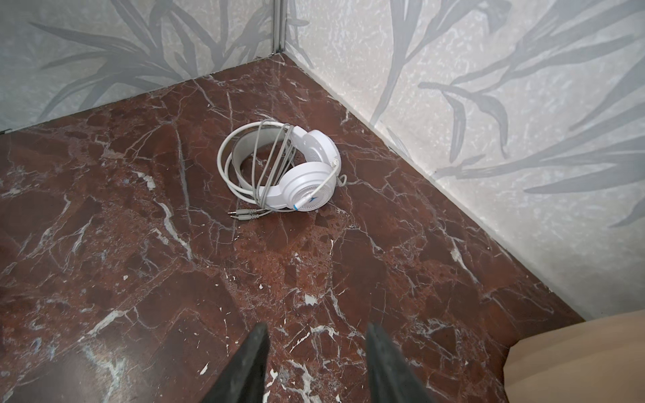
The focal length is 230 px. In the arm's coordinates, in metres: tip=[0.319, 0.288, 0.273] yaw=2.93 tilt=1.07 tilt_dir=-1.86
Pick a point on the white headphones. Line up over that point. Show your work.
White headphones: at (301, 188)
Going straight down, the gripper lands at: (282, 357)
Offset right in the image ~ 0.010 m
Offset up in the image ~ 0.202 m
Image right, in the arm's axes = (cos(yaw), sin(yaw)) = (cos(2.93), sin(2.93)) = (-0.978, 0.210)
Image up, in the arm's axes = (-sin(yaw), cos(yaw)) = (-0.210, -0.978)
Move = offset right * image right + offset up * image up = 0.010 * (-0.978, 0.210) + 0.202 * (-0.210, -0.978) = (-0.052, -0.195) m
New position = tip + move = (0.319, 0.288) + (-0.052, -0.195) = (0.267, 0.093) m
Distance to move = sqrt((-0.052)**2 + (-0.195)**2) = 0.202 m
Lined up already (within 0.02 m)? 0.202 >= 0.02, so no
